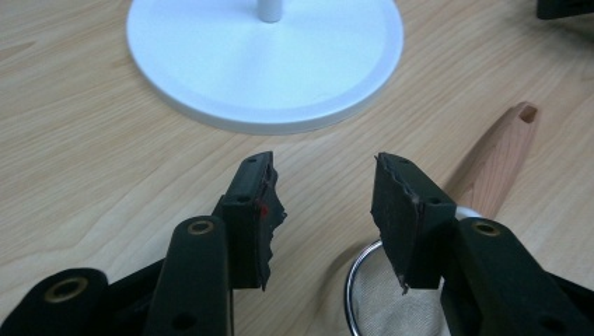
Prompt: Locate a wooden handle and estimate the distance from the camera (millimeters). If it isn't there, say "absent".
Response: x=502, y=158, 179 millimeters

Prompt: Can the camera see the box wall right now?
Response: no

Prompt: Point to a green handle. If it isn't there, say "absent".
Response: absent

Prompt: If you measured from the camera, would the spot at x=339, y=266 or the spot at x=420, y=38 be closer? Use a full sentence.
Response: Of the spot at x=339, y=266 and the spot at x=420, y=38, the one in front from the camera's view is the spot at x=339, y=266.

